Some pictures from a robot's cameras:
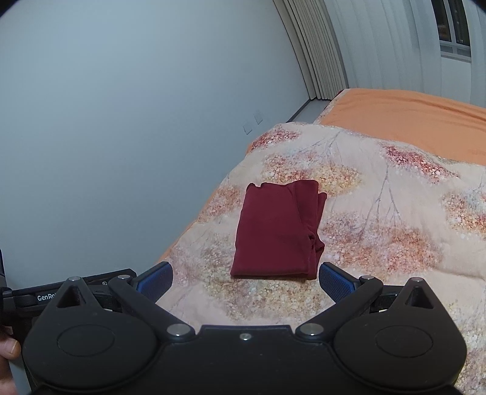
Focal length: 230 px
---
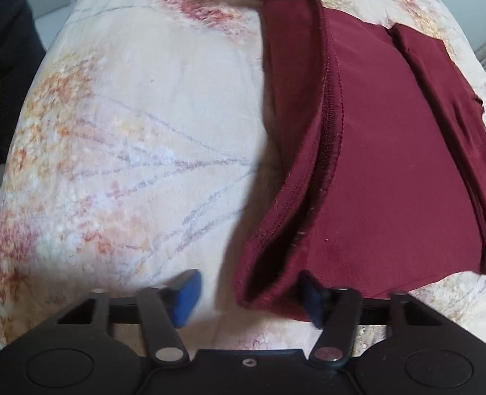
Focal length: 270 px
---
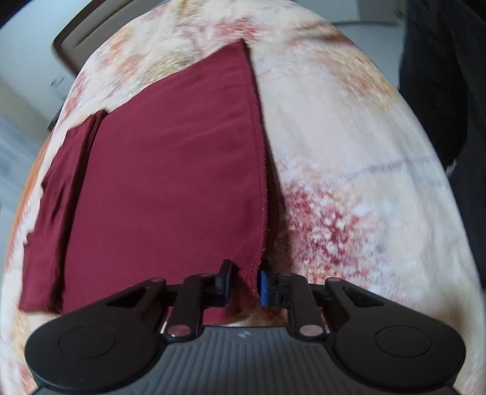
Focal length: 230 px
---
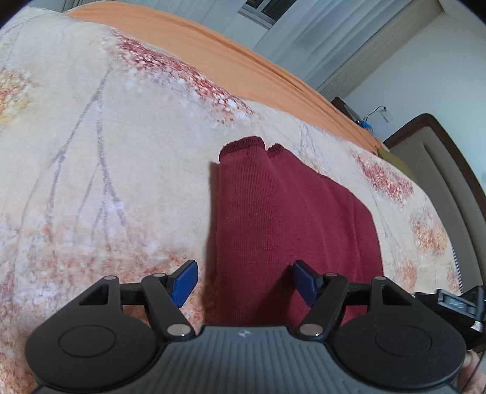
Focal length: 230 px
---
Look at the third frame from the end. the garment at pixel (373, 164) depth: 234 millimetres
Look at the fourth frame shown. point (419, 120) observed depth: 1314 millimetres
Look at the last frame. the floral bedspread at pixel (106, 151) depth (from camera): 145 millimetres
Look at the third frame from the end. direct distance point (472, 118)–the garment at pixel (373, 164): 300 millimetres
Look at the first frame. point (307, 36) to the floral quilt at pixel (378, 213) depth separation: 1321 millimetres
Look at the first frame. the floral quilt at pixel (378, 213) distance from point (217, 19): 1726 millimetres
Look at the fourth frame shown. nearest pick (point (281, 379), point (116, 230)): point (281, 379)
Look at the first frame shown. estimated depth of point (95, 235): 1066 millimetres
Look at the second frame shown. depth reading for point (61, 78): 177 millimetres
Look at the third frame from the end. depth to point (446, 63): 356 millimetres
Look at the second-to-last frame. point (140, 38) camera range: 559 millimetres
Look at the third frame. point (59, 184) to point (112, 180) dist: 198 millimetres
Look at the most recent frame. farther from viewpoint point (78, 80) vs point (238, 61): point (238, 61)
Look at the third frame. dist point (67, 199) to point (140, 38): 654 millimetres
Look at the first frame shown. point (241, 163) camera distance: 760 millimetres
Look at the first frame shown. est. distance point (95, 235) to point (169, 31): 1324 millimetres
